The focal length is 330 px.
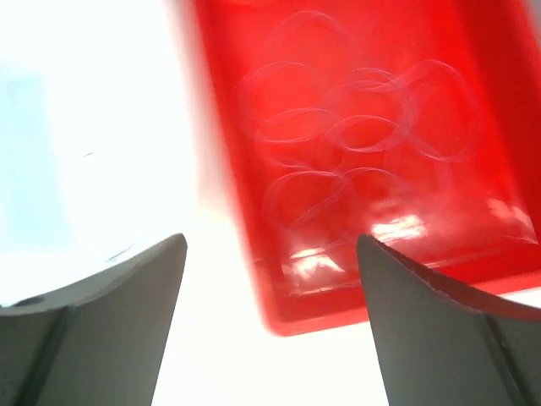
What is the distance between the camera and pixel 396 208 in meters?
0.372

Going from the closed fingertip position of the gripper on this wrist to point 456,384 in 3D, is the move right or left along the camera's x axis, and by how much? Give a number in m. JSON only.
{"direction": "right", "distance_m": 0.042}

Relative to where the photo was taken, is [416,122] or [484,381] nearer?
[484,381]

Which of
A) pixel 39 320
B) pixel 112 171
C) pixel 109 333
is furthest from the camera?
pixel 112 171

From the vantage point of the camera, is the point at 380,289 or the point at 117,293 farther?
the point at 380,289

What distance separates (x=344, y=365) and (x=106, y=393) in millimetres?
347

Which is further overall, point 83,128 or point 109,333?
point 83,128

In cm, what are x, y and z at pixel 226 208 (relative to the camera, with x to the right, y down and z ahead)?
(-5.9, 1.0, 41.4)

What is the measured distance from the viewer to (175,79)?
1.419 feet

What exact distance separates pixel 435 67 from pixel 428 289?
383 mm

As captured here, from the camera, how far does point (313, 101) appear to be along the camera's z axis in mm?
412

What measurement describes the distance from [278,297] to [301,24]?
0.338 metres

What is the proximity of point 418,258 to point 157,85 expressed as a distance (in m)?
0.386

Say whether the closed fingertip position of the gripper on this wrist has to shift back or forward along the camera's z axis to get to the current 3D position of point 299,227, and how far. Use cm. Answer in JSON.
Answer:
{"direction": "forward", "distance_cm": 23.4}

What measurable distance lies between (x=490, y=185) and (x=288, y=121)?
0.239 metres

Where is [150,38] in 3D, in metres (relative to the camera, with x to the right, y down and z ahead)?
(-0.164, -0.216, 0.441)

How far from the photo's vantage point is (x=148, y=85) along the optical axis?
43.7cm

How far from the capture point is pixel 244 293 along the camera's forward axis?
0.410m

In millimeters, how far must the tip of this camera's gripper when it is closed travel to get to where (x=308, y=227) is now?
238

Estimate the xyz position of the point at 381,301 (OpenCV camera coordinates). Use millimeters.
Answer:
(39, 36, 118)

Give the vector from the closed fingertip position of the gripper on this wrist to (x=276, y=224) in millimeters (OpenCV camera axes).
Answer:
(6, 10, 232)

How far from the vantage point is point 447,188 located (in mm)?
366

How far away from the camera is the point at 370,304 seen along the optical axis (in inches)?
5.18

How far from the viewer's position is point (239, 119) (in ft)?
1.337

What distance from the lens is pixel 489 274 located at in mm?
305

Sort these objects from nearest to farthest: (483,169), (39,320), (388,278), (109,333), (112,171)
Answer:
(39,320), (109,333), (388,278), (483,169), (112,171)

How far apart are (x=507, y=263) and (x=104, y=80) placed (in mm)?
521
